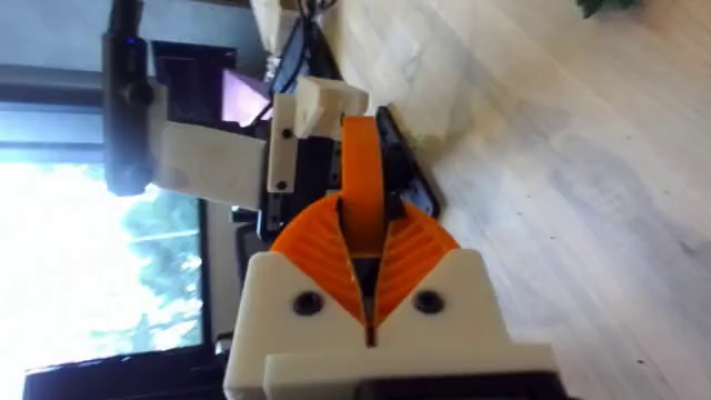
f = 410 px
Prompt: Tell me the distance from the camera to the point at (80, 27). In cm, please. No need to be exact. Spell it out.
Response: three hundred thirty-two centimetres

Prompt: Tell me the distance from the camera to the point at (622, 176). In cm, please. No need to be exact. Spell it out.
Response: twenty-seven centimetres

Prompt: Tell me the distance from the camera to the point at (86, 93). In cm, please. No need to be exact. Spell it out.
Response: three hundred sixty-seven centimetres

Prompt: Tell me the distance from the camera to the point at (481, 196). In cm, please. No need to be exact. Spell it out.
Response: forty centimetres

Prompt: Tell me the distance from the camera to the point at (256, 268). In cm, please. No need to be exact. Spell it out.
Response: fourteen centimetres

Prompt: Tell me the distance from the camera to the point at (607, 132). In cm, please. No need to be exact. Spell it out.
Response: twenty-eight centimetres

Prompt: What depth does the camera see the point at (72, 193) at (cm)? No need to be exact. Spell it out.
Response: four hundred three centimetres

